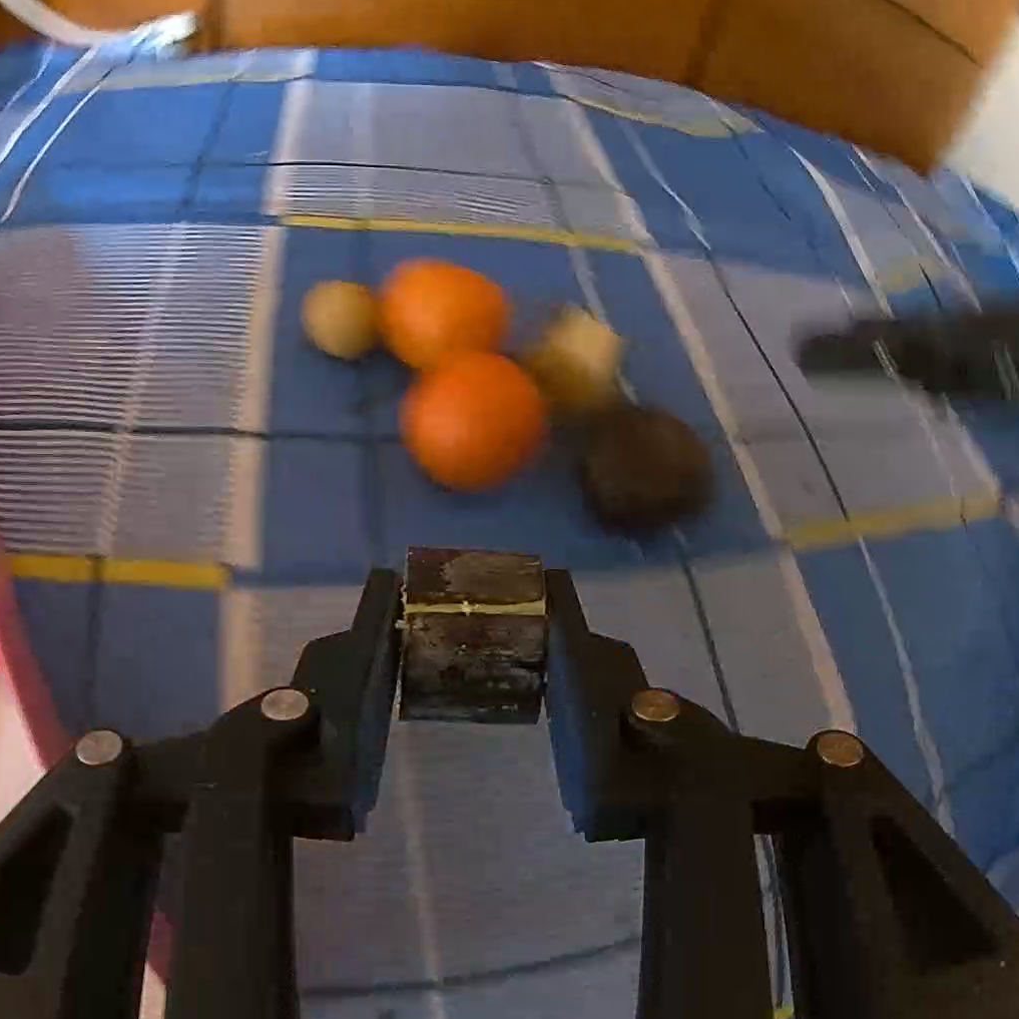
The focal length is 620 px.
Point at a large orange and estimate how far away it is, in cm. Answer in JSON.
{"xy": [472, 420], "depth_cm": 16.5}
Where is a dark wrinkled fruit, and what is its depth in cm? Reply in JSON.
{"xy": [645, 470], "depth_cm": 17.9}
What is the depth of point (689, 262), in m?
0.286
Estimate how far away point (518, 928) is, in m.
0.111
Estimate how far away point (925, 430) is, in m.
0.251
